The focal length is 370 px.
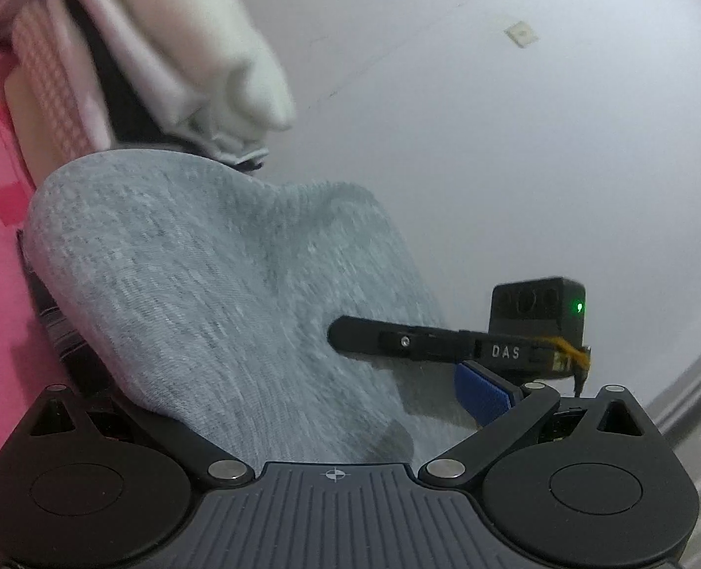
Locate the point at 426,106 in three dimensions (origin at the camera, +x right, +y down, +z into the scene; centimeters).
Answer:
(24.5, -55.9, 105.1)

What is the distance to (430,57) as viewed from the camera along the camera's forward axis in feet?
3.329

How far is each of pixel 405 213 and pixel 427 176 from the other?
0.442 ft

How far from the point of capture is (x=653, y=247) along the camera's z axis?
3.262ft

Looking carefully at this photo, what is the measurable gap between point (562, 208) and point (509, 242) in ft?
0.743

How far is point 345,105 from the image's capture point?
109.5 cm

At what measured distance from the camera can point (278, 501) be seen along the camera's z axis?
0.177 feet

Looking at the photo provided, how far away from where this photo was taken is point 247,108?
0.215 m

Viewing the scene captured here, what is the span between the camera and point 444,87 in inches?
40.50

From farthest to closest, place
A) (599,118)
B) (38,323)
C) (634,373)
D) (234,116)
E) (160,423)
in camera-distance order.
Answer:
1. (634,373)
2. (599,118)
3. (234,116)
4. (38,323)
5. (160,423)

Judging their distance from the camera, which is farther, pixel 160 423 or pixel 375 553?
pixel 160 423

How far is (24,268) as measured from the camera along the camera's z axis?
169mm

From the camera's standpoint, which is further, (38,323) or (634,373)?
(634,373)

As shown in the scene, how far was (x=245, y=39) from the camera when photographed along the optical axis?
169 mm

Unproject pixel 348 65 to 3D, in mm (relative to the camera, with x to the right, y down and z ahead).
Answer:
(-3, -724, 1068)

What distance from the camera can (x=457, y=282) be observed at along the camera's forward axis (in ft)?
3.715

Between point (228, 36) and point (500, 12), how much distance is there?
4.115ft

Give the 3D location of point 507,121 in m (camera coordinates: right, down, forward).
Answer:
(0.505, -0.515, 1.016)

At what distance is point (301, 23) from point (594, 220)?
1223mm

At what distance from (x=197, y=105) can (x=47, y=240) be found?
0.143 metres

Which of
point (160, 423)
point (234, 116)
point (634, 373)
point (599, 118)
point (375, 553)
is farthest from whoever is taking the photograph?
point (634, 373)

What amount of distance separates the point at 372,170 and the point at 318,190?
98.5cm

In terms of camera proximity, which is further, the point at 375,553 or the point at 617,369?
the point at 617,369
